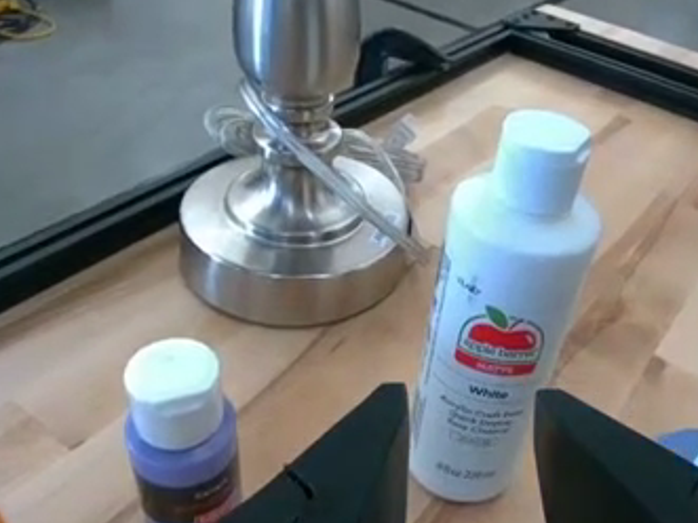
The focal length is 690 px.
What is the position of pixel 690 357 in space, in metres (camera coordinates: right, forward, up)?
(0.188, 0.357, -0.052)

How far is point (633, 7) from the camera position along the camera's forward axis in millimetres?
3413

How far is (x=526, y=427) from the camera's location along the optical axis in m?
0.254

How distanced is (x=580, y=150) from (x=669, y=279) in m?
0.256

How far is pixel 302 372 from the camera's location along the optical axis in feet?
1.099

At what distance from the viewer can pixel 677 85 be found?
605 millimetres

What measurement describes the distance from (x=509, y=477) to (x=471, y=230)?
0.128 metres

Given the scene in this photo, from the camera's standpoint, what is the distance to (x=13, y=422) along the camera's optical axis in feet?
0.995

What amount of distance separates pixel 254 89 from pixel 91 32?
263.3 centimetres

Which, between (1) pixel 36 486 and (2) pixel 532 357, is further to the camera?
(1) pixel 36 486

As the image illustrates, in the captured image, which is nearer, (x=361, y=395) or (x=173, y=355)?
(x=173, y=355)

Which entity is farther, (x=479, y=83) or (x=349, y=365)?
(x=479, y=83)

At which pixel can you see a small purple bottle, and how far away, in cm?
(178, 439), 20.2 cm

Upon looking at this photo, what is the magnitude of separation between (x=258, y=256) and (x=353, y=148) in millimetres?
128

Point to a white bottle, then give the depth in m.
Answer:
(505,311), 0.213 m

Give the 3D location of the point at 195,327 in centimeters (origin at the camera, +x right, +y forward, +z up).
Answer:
(-7.7, 35.5, -3.4)

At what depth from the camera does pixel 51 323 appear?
352 millimetres

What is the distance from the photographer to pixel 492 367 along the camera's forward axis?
22.8cm

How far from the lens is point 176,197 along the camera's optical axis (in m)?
0.418
